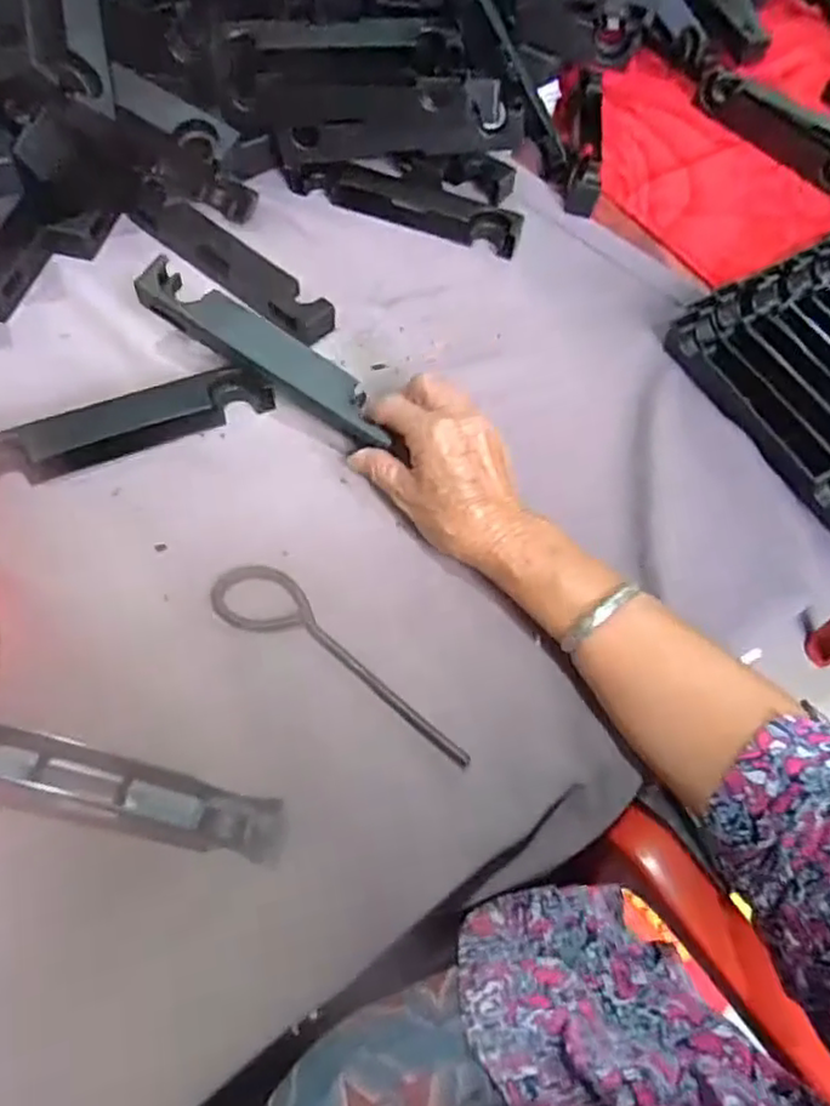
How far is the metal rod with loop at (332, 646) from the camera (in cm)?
42.1
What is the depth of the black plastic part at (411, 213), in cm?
62.4
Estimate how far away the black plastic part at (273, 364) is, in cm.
48.3
